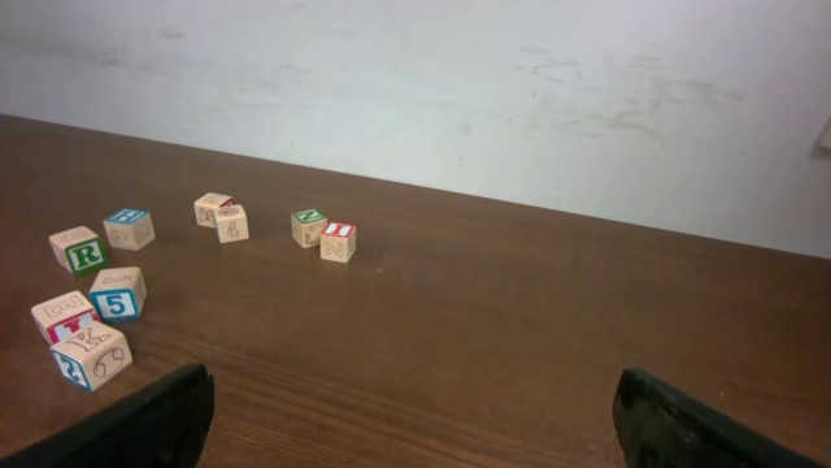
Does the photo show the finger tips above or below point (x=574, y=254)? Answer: The finger tips appear below point (x=574, y=254) in the photo.
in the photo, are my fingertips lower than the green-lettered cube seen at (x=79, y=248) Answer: Yes.
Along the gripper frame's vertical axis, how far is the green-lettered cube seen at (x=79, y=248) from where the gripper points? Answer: It's 102 millimetres down in the gripper's frame.
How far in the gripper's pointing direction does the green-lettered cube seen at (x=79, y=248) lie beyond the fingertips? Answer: 269 millimetres or so.
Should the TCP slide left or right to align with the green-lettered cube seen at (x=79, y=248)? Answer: My answer: left.
